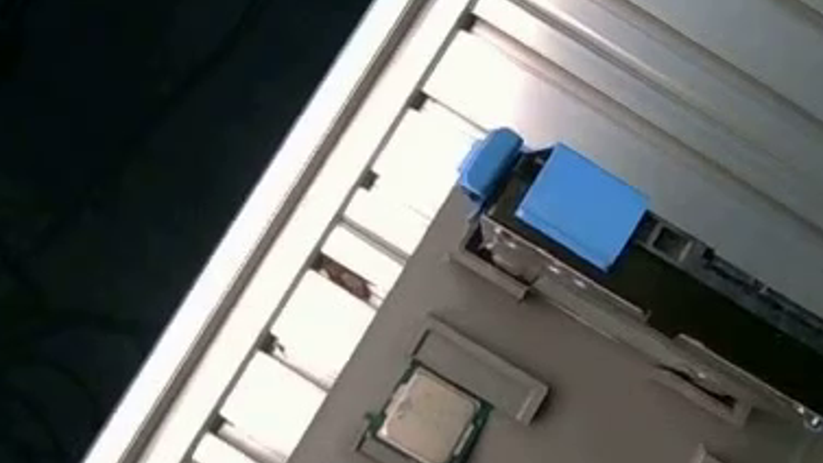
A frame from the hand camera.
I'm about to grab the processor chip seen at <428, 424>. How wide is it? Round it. 0.04 meters.
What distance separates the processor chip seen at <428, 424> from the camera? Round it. 0.34 meters.
